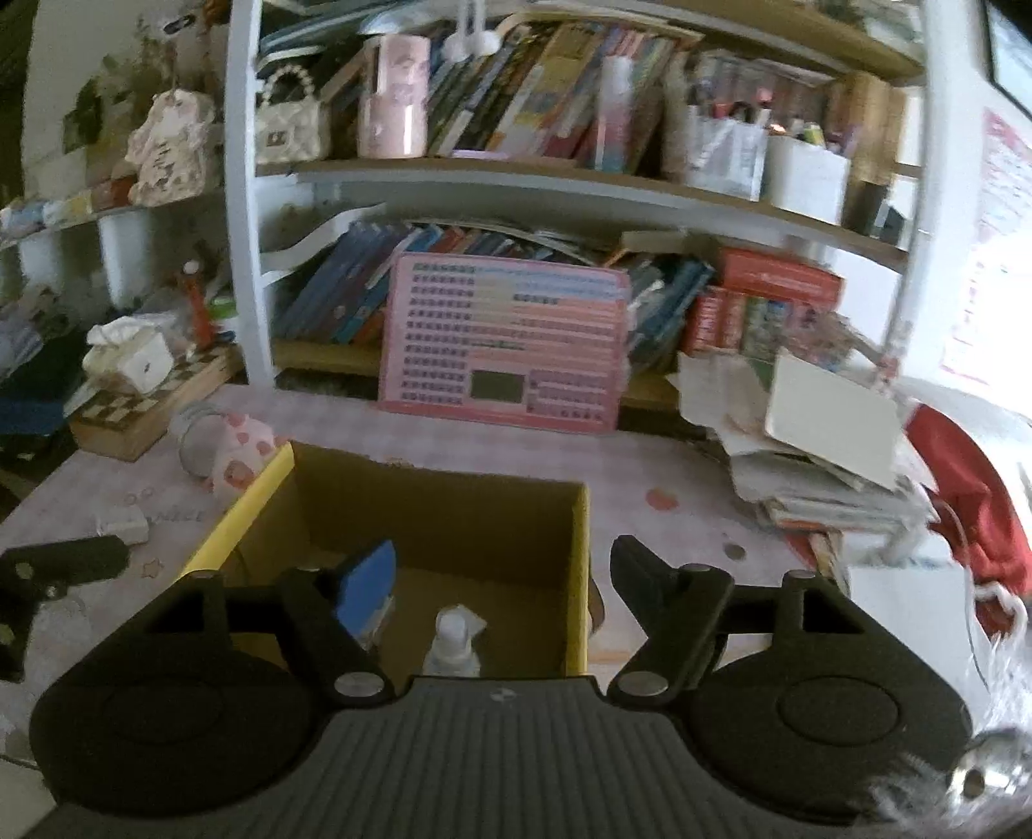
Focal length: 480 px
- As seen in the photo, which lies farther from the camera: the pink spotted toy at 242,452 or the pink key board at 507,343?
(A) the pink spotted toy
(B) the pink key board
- B
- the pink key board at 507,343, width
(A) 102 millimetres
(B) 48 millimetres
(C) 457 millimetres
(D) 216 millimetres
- D
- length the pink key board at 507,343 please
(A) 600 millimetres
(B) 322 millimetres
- B
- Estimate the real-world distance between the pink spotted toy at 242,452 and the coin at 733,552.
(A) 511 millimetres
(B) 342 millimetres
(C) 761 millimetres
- A
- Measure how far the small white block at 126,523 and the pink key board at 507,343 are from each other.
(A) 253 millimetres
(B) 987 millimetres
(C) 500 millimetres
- C
